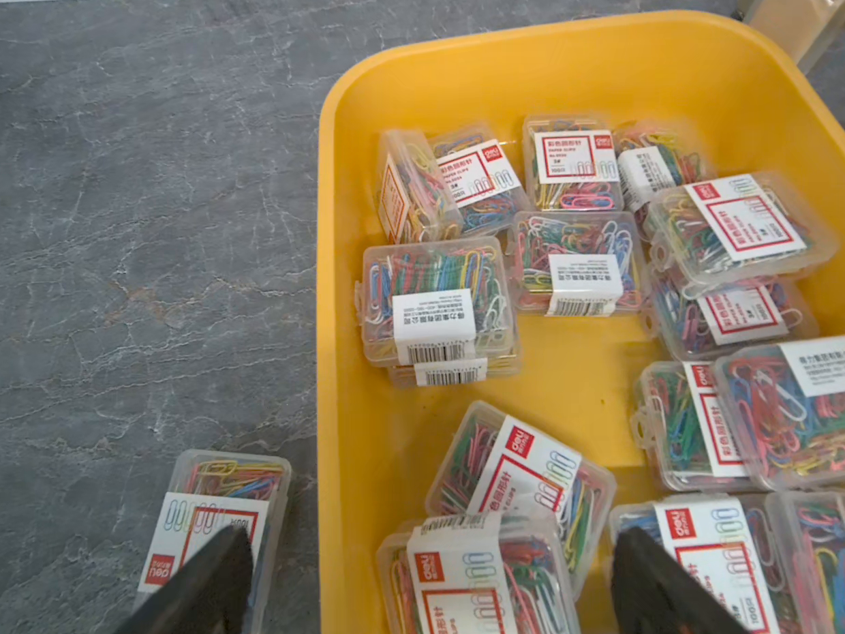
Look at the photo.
What depth does the camera see the case at column 480, row 597 at?
From the viewpoint of this photo, the case at column 480, row 597 is 16.3 centimetres away.
Is the case at column 480, row 597 positioned to the left or right of the gripper in this frame?
To reach the case at column 480, row 597, the hand has to go right.
How far up or down in the gripper frame must the TCP shift to be aligned with the case at column 480, row 597?
Relative to where the jaws point in the wrist view, the case at column 480, row 597 is 8.0 centimetres down.
